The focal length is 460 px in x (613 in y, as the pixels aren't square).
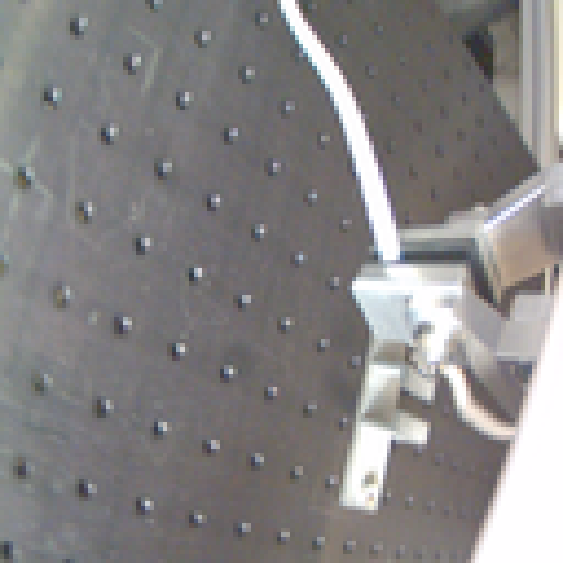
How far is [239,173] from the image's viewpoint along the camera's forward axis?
0.200 m

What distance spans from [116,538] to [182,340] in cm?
6.5

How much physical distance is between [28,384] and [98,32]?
103 millimetres

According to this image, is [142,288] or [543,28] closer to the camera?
[142,288]

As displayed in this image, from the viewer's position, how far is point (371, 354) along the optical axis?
0.247 meters

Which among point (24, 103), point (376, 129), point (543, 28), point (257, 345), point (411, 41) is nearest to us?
point (24, 103)

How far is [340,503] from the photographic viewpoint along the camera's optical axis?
234mm

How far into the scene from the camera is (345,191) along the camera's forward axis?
0.239 metres

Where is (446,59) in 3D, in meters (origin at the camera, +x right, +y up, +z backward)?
(0.123, 0.121, -0.308)

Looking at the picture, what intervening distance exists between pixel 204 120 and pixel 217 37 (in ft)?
0.102

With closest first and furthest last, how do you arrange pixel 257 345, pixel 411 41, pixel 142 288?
pixel 142 288 → pixel 257 345 → pixel 411 41

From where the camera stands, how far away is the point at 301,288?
8.66 inches

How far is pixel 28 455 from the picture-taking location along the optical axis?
14.4 centimetres

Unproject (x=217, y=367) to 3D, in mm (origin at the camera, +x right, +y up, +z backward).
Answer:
(-25, -27, -192)

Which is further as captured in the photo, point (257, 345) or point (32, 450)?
point (257, 345)

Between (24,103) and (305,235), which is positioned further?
(305,235)

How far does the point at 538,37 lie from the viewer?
51.8cm

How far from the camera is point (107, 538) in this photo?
160 mm

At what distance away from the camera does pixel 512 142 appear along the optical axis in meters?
0.373

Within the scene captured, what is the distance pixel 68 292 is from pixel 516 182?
0.371 m

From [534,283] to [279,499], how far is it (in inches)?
12.48

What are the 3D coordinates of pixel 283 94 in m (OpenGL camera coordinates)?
(0.003, 0.067, -0.216)
